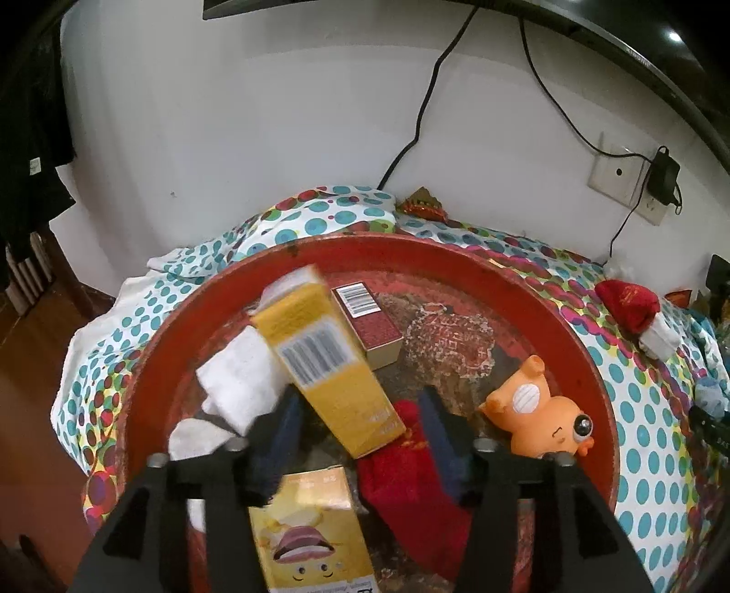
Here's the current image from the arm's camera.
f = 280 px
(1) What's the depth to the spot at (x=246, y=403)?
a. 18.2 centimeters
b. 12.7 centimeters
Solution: b
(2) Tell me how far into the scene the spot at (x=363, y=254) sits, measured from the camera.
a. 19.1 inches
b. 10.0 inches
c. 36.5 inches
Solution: b
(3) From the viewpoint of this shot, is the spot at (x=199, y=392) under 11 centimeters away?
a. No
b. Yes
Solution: a
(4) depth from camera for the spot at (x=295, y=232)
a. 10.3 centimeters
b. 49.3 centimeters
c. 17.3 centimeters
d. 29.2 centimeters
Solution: d
